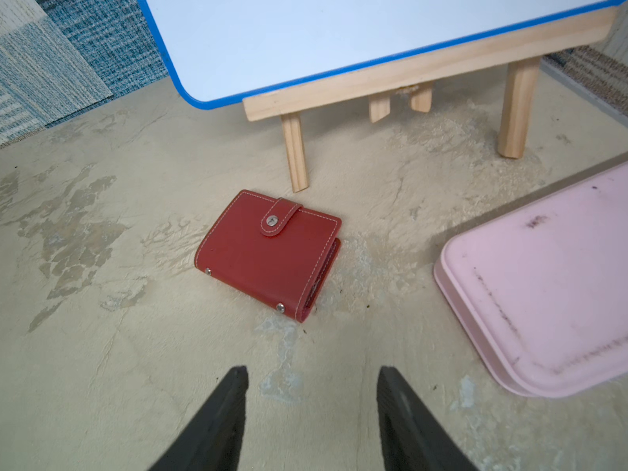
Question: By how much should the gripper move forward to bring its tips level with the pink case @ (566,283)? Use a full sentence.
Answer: Looking down the gripper's axis, the fingertips are behind the pink case by 5.6 centimetres.

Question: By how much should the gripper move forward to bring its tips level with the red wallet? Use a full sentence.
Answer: Looking down the gripper's axis, the fingertips are behind the red wallet by 12.2 centimetres.

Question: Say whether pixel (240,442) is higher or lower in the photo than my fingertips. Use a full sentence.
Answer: Pixel (240,442) is lower in the photo.

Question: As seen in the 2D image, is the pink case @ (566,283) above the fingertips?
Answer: Yes.

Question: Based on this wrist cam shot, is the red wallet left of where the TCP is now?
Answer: yes

